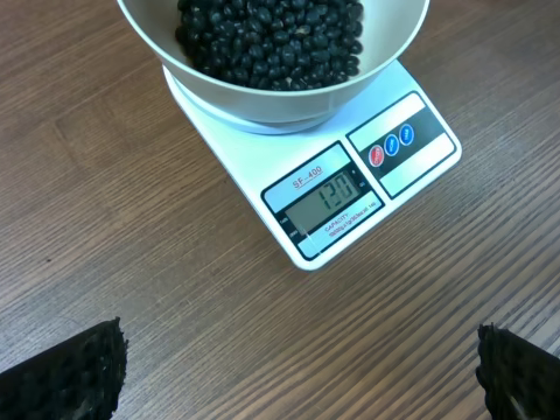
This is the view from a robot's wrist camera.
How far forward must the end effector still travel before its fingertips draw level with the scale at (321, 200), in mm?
158 mm
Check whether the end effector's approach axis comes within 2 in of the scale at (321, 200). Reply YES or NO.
YES
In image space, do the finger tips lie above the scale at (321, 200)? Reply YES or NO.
NO
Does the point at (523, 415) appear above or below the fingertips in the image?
below
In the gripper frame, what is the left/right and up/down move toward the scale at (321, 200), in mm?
right by 7 mm / down by 32 mm
